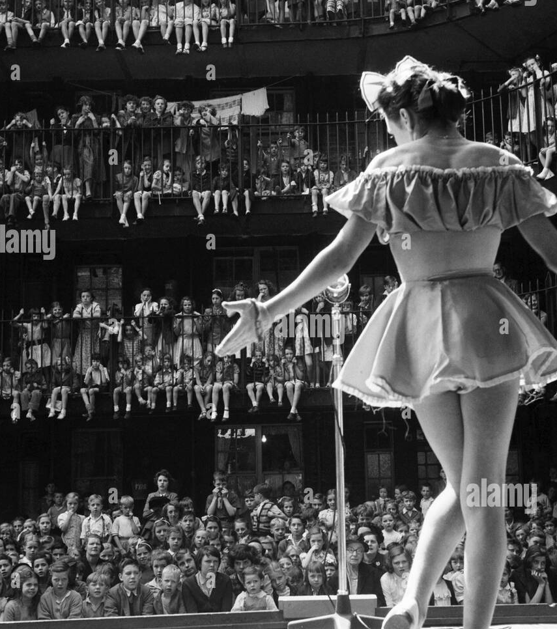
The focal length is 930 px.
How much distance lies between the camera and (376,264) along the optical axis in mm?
14212

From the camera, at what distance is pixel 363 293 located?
1164 cm

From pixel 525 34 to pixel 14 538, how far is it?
9460 mm

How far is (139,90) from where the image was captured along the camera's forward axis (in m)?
14.5

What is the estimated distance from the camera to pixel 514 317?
7.26ft

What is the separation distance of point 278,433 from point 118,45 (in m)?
5.92

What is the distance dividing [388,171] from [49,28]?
11.7m

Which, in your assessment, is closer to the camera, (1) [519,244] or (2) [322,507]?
(2) [322,507]

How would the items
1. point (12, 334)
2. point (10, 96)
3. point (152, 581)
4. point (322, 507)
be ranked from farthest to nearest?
1. point (10, 96)
2. point (12, 334)
3. point (322, 507)
4. point (152, 581)

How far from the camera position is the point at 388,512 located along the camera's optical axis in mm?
8975

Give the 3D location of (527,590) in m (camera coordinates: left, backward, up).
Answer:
(-1.75, -6.39, -1.94)

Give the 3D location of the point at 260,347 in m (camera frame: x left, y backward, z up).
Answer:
(0.23, -12.02, -0.43)

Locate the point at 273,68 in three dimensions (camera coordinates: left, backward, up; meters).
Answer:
(0.07, -14.17, 3.70)

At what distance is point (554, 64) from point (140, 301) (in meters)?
6.73

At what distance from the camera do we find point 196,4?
1347cm

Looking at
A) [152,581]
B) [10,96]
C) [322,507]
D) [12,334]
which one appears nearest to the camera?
[152,581]

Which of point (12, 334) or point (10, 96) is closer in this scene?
point (12, 334)

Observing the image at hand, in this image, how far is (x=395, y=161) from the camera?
90.0 inches

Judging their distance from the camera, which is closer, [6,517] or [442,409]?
[442,409]

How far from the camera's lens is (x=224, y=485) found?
11310 mm

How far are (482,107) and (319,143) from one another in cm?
243

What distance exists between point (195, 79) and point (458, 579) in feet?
33.4

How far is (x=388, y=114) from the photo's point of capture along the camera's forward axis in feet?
8.03
